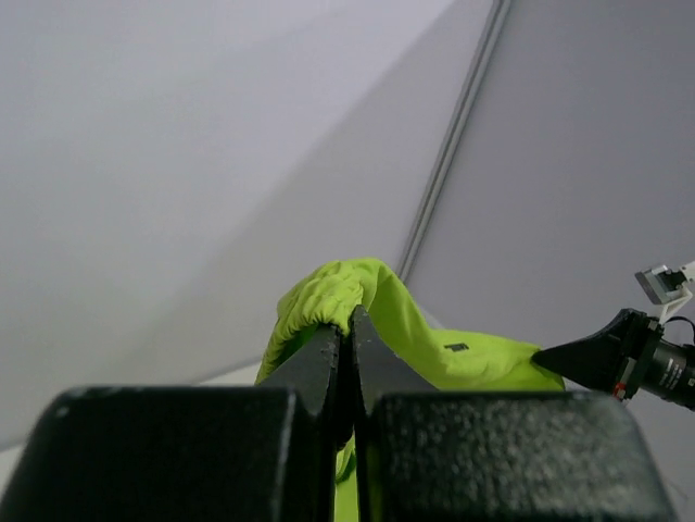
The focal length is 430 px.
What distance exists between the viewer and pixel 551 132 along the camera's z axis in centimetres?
80.3

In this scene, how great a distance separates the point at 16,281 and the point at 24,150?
6.61 inches

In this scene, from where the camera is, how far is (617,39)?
703 millimetres

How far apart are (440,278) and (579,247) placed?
1.092 ft

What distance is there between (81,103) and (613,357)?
63.1cm

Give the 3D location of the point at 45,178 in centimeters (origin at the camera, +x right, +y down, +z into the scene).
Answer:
(-34.9, -8.7, 47.6)

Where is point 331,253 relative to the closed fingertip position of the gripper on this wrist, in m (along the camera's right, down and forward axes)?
(-0.041, -0.024, 0.735)

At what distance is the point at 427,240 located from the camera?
1.058 m

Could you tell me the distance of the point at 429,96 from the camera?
0.827 meters

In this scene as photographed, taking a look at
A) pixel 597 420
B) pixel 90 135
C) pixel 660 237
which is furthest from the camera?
pixel 660 237

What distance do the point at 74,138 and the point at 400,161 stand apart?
1.897 feet

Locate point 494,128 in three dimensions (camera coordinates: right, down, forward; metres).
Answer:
(0.295, -0.265, 0.883)

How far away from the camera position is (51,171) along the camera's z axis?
1.561ft

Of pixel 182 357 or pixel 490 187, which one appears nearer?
pixel 182 357

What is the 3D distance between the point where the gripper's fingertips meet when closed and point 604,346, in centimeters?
40.9

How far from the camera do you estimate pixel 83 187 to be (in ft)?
1.663

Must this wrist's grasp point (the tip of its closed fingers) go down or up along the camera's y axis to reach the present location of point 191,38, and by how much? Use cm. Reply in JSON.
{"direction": "up", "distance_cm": 27.2}

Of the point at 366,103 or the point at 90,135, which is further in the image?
the point at 366,103

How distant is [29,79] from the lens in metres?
0.422

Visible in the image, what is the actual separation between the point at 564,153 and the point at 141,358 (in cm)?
83.5

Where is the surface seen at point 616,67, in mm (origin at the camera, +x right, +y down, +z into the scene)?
(443, -315, 710)

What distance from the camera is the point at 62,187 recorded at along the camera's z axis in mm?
492

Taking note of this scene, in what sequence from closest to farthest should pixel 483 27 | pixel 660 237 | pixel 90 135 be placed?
1. pixel 90 135
2. pixel 660 237
3. pixel 483 27

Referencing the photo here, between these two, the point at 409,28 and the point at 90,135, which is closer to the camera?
the point at 90,135

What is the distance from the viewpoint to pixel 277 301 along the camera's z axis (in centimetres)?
85.1

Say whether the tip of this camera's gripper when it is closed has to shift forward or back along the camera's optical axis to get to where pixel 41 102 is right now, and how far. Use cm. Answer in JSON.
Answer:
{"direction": "forward", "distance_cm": 28.8}

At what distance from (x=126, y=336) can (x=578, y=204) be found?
817 mm
